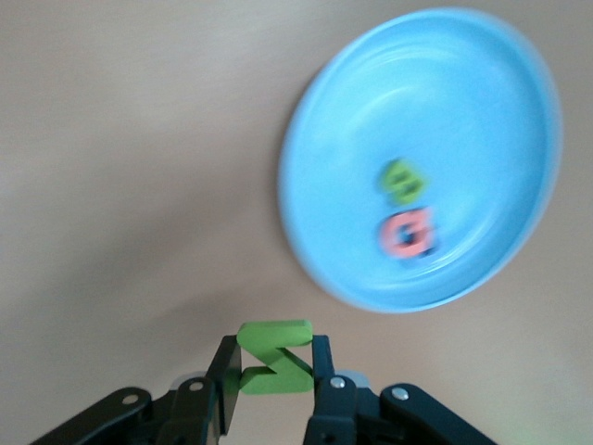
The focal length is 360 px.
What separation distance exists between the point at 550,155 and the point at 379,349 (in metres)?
0.195

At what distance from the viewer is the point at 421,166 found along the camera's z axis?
25.5cm

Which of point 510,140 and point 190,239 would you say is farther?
point 510,140

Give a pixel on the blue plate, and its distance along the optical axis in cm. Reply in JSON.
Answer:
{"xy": [422, 158], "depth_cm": 25.3}

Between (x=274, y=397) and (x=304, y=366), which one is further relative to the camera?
(x=274, y=397)

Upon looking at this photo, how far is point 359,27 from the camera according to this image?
221 mm

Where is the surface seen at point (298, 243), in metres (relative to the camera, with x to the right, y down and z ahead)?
(0.000, 0.012, 0.226)

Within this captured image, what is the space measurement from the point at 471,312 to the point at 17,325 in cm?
34.0

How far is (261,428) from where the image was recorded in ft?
0.966

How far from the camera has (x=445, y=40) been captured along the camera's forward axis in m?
0.223

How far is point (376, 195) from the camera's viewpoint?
0.828ft

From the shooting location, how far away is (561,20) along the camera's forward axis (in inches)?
9.90

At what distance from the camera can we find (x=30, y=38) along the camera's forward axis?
0.604 feet

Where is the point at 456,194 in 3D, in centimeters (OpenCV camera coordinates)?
(11.8, -2.2, 26.8)

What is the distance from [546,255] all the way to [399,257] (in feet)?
0.497

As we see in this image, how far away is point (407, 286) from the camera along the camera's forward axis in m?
0.272

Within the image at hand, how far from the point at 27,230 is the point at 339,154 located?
0.196 meters

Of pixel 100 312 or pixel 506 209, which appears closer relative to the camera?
pixel 100 312
